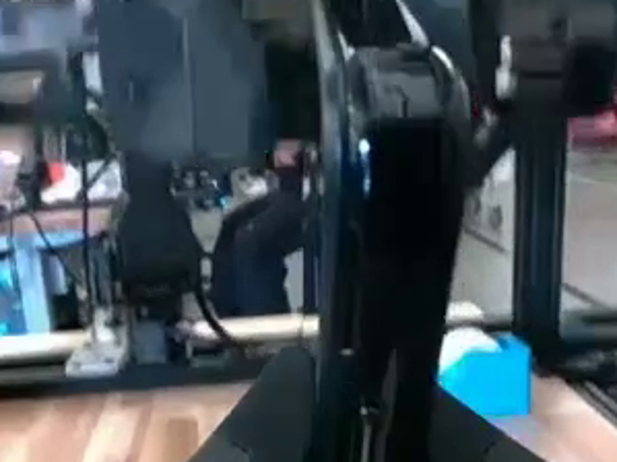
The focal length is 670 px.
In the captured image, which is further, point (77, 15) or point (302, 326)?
point (302, 326)

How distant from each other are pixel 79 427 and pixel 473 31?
1.659 feet

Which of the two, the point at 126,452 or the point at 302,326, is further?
the point at 302,326

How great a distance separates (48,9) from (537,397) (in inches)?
21.54

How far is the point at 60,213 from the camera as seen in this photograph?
7.255ft

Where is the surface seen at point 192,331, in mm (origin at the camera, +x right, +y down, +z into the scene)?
(-116, 100, 659)

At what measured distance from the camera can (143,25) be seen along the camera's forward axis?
16.0 centimetres

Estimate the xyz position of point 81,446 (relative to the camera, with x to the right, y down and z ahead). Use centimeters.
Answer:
(-18.7, 17.8, 53.1)

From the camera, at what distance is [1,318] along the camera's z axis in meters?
2.531

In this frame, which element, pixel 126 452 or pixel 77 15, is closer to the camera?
pixel 77 15

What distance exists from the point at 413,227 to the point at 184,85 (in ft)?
0.346

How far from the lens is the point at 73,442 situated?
1.757 feet

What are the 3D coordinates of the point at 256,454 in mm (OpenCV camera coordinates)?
(-5, 23, 68)

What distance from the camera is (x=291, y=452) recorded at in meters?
0.070

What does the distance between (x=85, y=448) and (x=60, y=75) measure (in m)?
0.427

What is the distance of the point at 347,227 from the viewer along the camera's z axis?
0.224 feet

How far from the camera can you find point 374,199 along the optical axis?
0.068 m

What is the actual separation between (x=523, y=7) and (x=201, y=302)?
0.507 meters

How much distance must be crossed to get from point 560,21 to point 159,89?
11.2cm

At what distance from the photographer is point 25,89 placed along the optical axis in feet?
0.597

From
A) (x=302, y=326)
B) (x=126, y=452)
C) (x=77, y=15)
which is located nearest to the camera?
(x=77, y=15)

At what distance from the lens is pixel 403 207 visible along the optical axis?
6.9cm

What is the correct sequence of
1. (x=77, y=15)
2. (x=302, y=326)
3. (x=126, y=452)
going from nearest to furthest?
(x=77, y=15), (x=126, y=452), (x=302, y=326)
